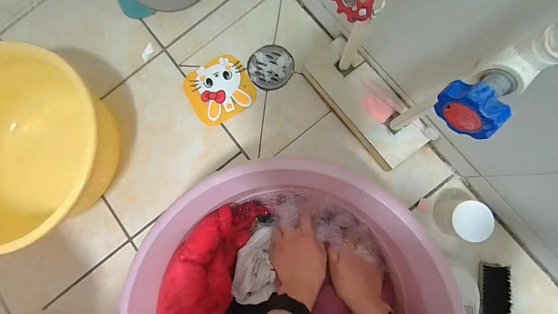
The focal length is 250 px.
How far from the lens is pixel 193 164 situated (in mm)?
559

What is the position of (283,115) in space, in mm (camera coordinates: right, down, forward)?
(9, -90, 552)

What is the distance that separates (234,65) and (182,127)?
0.180 meters

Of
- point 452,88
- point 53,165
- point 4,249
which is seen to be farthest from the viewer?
point 53,165

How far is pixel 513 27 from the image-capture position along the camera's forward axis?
253 millimetres

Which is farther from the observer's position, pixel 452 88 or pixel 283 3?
pixel 283 3

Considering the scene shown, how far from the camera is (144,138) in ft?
1.870

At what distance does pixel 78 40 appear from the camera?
23.24 inches

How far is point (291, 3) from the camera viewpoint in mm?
577

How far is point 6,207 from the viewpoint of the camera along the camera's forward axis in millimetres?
576

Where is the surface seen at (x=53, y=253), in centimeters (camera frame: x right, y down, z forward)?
(-50.5, 21.5, 56.7)

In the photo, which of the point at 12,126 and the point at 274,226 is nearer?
the point at 274,226

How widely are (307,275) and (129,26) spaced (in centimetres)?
67.1

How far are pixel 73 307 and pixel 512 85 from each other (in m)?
0.811

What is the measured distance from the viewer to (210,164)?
1.850 feet

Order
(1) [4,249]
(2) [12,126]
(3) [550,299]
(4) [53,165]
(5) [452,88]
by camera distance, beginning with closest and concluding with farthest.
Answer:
(5) [452,88], (1) [4,249], (3) [550,299], (2) [12,126], (4) [53,165]

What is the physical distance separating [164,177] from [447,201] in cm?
59.0

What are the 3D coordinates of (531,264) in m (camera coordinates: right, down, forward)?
(0.473, 0.202, 0.475)

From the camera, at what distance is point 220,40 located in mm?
595

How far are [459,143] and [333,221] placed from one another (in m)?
0.283

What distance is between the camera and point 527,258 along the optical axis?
47.6cm

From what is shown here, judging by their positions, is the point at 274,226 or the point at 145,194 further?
the point at 145,194

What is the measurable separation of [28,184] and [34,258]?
173 millimetres
